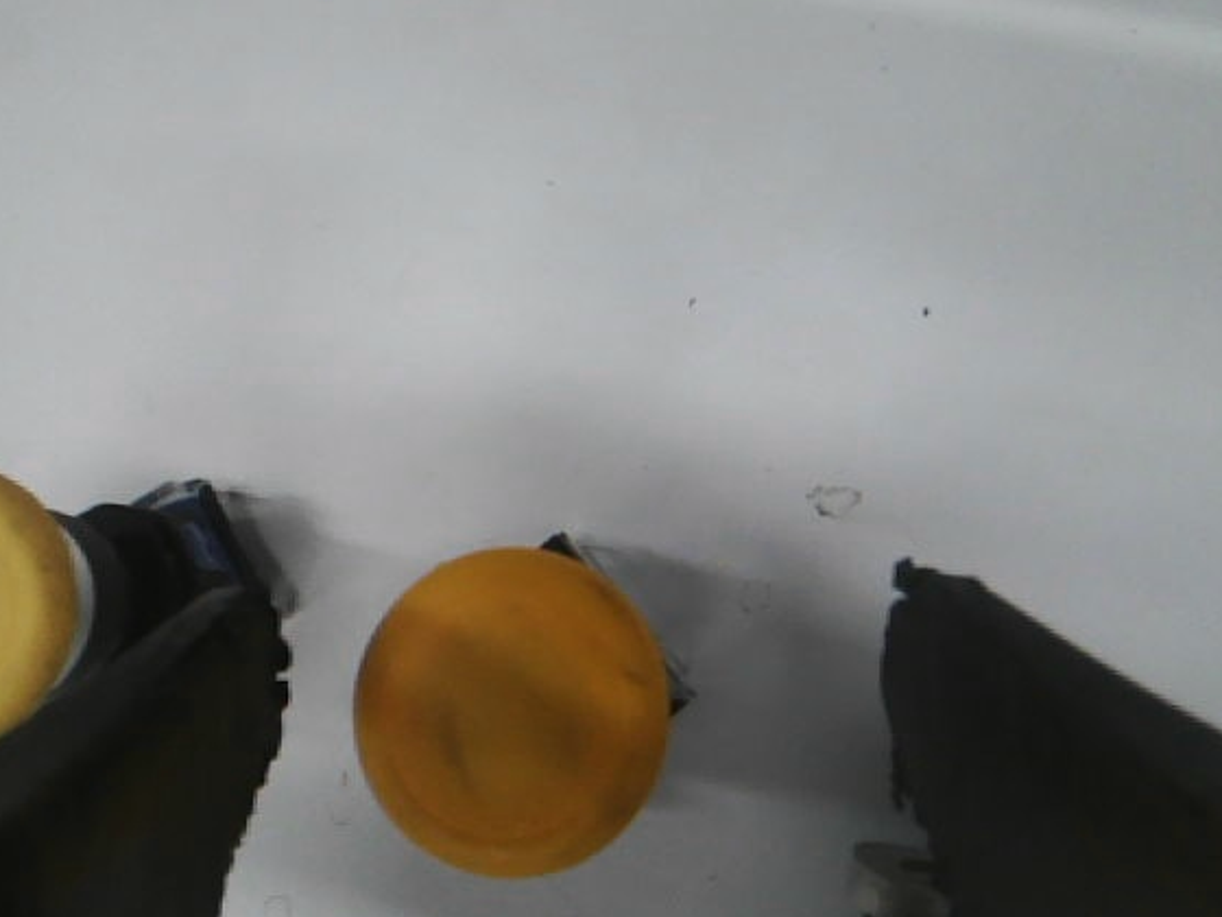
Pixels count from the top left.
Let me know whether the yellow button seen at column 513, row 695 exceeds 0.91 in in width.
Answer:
Yes.
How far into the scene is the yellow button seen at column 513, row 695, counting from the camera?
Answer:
5 in.
